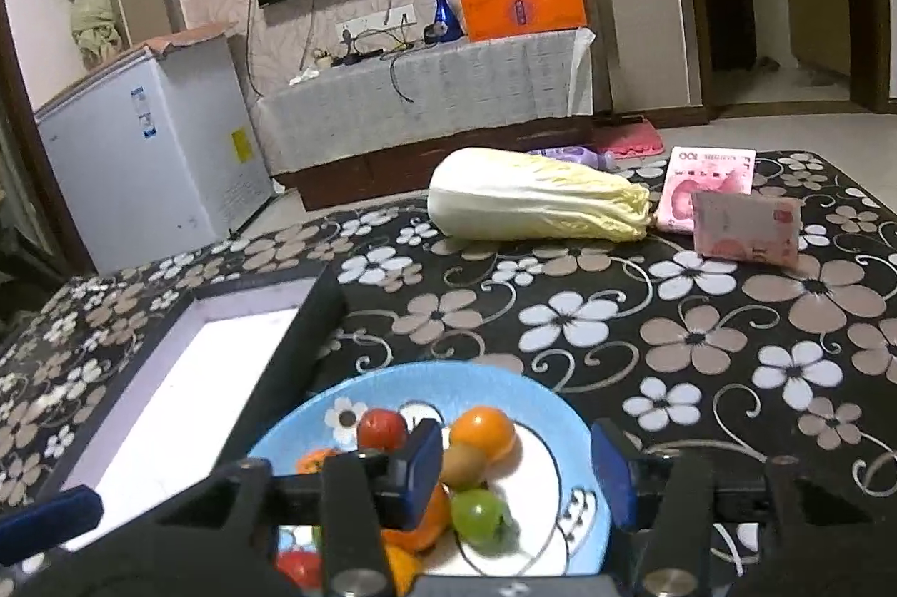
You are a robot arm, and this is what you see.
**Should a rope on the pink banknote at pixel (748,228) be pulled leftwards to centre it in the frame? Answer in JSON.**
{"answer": "yes"}

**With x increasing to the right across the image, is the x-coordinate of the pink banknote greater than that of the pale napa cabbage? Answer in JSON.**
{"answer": "yes"}

